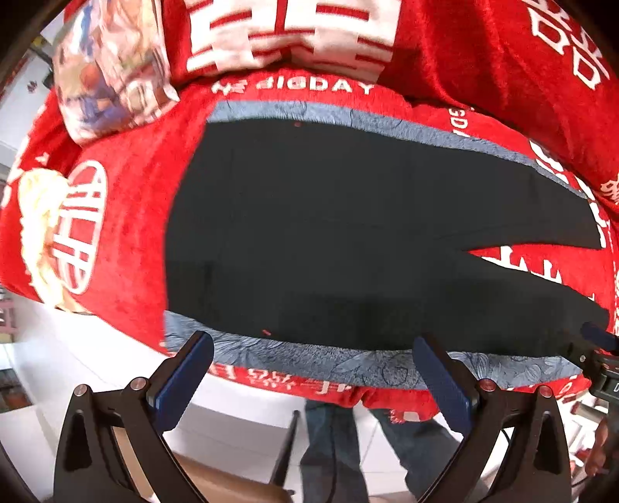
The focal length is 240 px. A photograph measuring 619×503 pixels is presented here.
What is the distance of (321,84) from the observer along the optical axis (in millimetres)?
306

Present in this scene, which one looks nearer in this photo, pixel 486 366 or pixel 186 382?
pixel 186 382

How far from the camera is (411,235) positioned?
9.76 inches

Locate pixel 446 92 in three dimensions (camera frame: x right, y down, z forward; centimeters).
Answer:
(23.4, -29.3, 28.3)

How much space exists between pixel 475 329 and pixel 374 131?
28.2 cm

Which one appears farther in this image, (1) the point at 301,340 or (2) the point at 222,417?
(2) the point at 222,417

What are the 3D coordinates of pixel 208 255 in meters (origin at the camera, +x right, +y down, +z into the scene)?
(-0.110, -0.008, 0.244)

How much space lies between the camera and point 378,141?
278 millimetres

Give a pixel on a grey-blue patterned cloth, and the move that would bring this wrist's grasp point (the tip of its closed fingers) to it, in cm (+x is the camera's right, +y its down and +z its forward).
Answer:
(329, 364), offset (2.1, 7.2, 10.9)

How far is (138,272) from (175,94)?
31.6 centimetres

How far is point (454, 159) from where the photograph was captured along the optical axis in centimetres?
27.1

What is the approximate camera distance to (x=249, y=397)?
2.343ft

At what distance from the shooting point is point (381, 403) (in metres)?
0.273

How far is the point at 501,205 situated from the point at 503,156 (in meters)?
0.102

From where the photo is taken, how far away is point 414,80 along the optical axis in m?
0.278

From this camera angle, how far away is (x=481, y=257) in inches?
9.56

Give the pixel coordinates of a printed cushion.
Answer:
(108, 66)

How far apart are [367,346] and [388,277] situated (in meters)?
0.075

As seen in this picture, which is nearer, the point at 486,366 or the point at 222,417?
the point at 486,366
